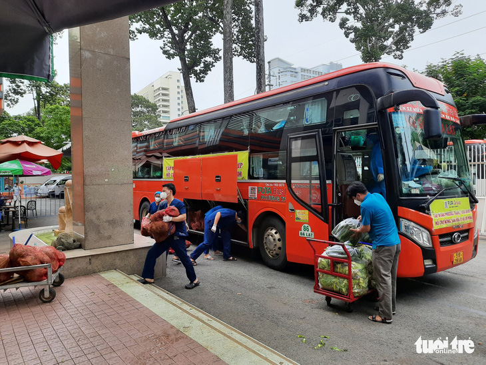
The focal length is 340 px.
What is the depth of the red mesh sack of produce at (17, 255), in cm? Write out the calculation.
Opposite edges: (19, 243), (19, 266)
Physical span ≈ 30.3 cm
Apparent span = 266 − 243 = 23 px
Depth = focal length × physical span ÷ apparent span = 340 × 30.3 ÷ 23 = 447.9 cm
